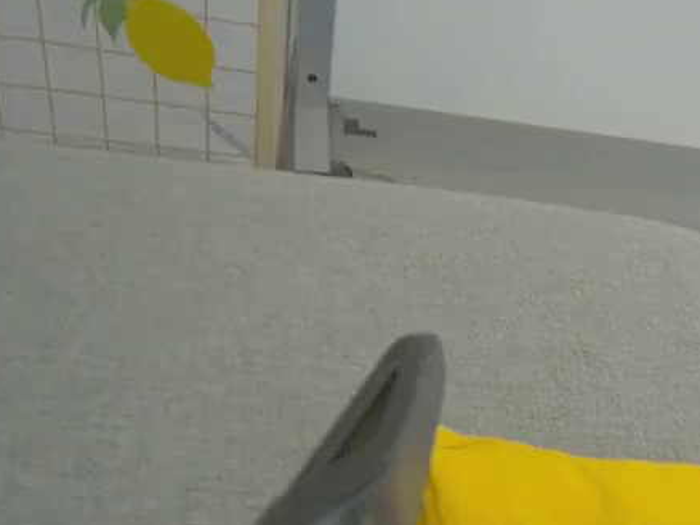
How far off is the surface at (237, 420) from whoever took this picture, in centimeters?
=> Roughly 26.4 cm.
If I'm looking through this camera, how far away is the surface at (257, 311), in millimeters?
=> Roughly 308 mm.
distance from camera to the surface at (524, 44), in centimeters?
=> Roughly 102.2 cm.
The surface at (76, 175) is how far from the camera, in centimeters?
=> Roughly 37.5 cm.
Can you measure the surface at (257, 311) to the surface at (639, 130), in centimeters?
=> Roughly 92.3 cm.
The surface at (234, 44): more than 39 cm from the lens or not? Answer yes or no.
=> Yes.
